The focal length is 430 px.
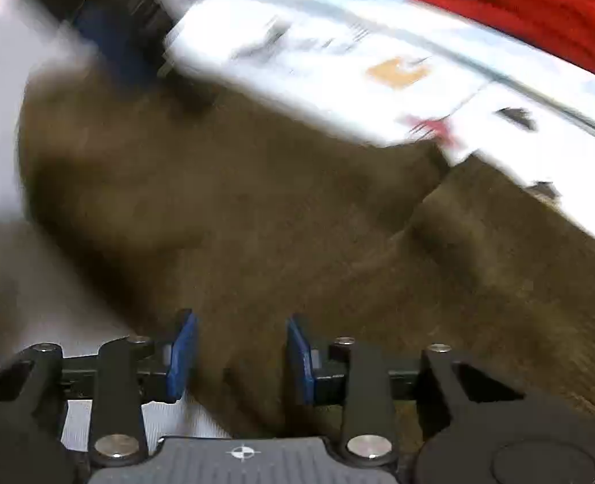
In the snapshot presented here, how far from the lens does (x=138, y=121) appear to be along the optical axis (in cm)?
33.2

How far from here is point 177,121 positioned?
1.113 ft

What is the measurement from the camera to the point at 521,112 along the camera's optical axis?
522mm

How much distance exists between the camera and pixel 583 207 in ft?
1.25

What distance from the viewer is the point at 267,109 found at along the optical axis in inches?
14.15

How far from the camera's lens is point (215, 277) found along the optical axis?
0.25m

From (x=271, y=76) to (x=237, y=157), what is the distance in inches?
8.38

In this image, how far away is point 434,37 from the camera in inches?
26.43

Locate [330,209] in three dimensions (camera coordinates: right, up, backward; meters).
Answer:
(0.023, 0.023, -0.300)

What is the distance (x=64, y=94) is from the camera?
0.34m

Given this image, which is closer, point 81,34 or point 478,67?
point 81,34

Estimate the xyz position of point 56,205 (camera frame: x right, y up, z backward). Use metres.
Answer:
(-0.171, 0.025, -0.271)

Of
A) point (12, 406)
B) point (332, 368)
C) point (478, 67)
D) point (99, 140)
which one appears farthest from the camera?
point (478, 67)

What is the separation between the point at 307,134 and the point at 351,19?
475 mm

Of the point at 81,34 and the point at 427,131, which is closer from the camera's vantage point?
the point at 81,34

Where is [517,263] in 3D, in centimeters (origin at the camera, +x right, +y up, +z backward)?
(14.4, -1.5, -25.2)

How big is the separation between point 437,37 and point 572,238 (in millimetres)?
563

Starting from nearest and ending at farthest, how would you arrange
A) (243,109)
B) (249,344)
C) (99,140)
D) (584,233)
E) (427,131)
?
(249,344)
(584,233)
(99,140)
(243,109)
(427,131)

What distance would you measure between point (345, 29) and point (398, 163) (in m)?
0.43

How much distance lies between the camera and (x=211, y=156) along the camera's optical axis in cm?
32.0

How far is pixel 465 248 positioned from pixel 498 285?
0.03 meters

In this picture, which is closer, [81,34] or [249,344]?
[81,34]

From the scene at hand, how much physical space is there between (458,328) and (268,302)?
0.370 ft
